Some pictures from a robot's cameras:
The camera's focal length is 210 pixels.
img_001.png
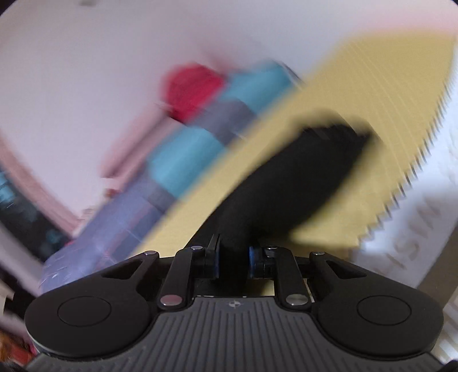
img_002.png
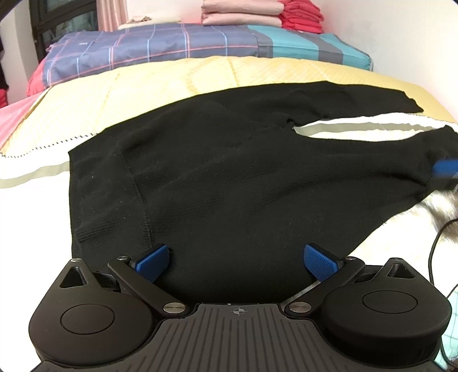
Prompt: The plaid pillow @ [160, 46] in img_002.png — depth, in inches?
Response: 27.2 inches.

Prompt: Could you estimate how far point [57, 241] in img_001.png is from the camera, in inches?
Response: 52.9 inches.

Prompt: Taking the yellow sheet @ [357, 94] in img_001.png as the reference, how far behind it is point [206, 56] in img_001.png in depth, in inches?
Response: 36.9 inches.

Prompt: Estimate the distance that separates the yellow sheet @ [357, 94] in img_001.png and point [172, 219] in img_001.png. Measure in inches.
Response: 12.4 inches.

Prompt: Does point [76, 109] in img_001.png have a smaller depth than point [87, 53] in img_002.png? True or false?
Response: False.

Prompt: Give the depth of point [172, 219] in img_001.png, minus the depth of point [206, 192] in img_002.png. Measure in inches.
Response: 5.1 inches.

